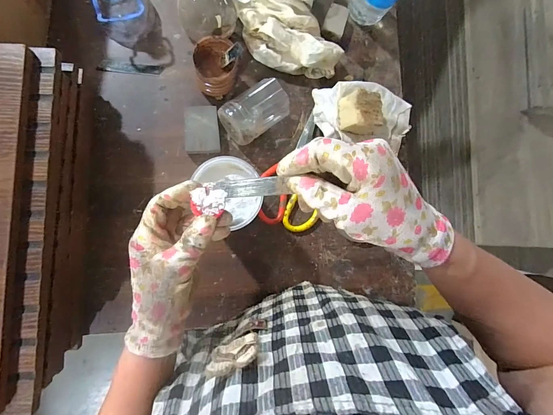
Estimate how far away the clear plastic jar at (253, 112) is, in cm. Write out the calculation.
Edge pixels: (225, 130), (286, 93)
Physical size ≈ 11.1 cm
Size in pixels = √((286 - 225)² + (130 - 93)²) = 71 px
Focal length ≈ 300 px
Depth = focal length × physical size / size in pixels = 300 × 11.1 / 71 = 46.9 cm
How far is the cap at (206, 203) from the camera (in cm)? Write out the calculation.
Edge pixels: (189, 202), (225, 202)
Physical size ≈ 3.4 cm
Size in pixels = 225 - 189 = 36 px
Depth = focal length × physical size / size in pixels = 300 × 3.4 / 36 = 28.3 cm
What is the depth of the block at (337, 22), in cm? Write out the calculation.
Edge pixels: (341, 4), (329, 39)
Physical size ≈ 6.2 cm
Size in pixels = √((341 - 329)² + (39 - 4)²) = 37 px
Depth = focal length × physical size / size in pixels = 300 × 6.2 / 37 = 50.3 cm
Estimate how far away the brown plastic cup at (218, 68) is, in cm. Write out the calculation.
Edge pixels: (216, 36), (216, 100)
Physical size ≈ 9.9 cm
Size in pixels = 100 - 36 = 64 px
Depth = focal length × physical size / size in pixels = 300 × 9.9 / 64 = 46.4 cm
